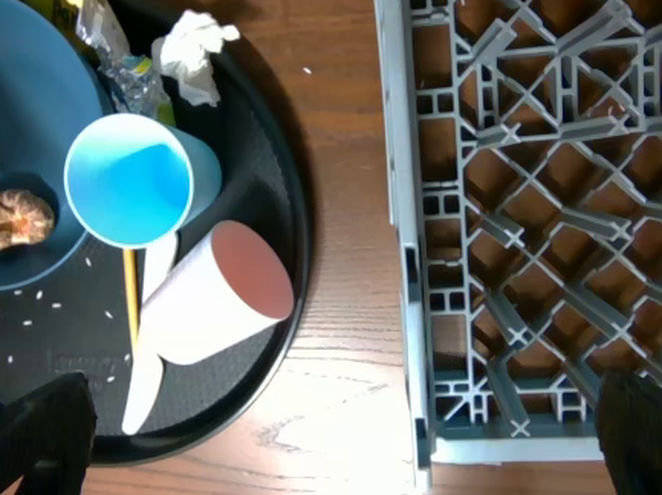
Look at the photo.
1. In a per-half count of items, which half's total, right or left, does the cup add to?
left
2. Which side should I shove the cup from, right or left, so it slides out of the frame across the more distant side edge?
left
